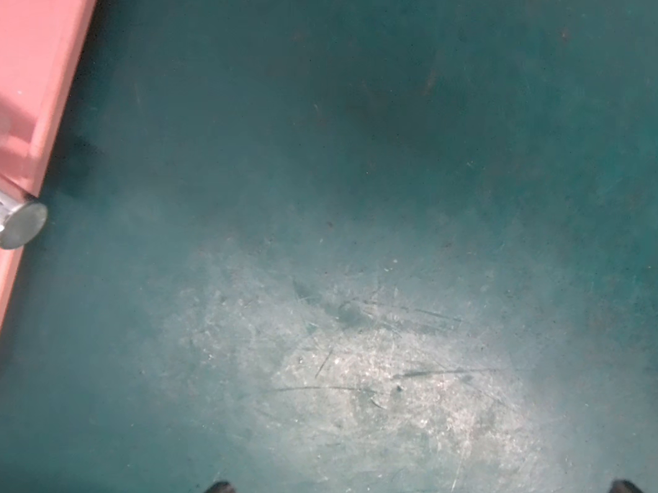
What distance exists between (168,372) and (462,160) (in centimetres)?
14.7

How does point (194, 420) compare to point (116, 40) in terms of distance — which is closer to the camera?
point (116, 40)

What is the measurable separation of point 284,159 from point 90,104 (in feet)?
0.219

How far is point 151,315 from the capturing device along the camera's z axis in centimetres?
18.5

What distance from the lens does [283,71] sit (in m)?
0.166

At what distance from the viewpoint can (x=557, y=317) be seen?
0.173m

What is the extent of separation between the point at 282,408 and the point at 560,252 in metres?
0.140

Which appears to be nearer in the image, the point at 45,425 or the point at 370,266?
the point at 370,266

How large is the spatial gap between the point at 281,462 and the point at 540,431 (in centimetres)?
12.4

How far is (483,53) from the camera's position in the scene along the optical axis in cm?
15.9

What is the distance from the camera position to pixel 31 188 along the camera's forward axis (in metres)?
0.166

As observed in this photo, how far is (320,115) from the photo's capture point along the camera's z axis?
0.167 m

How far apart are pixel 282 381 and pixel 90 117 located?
0.379 ft

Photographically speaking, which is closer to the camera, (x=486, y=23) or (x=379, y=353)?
(x=486, y=23)

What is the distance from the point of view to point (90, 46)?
0.169m

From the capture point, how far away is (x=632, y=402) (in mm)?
177

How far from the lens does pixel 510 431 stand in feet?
0.602

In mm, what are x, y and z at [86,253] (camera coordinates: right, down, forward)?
(-88, 4, 182)

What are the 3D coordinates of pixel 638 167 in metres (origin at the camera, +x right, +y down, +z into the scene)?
(0.134, -0.033, 0.160)

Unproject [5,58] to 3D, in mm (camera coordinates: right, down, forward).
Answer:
(-100, -55, 165)
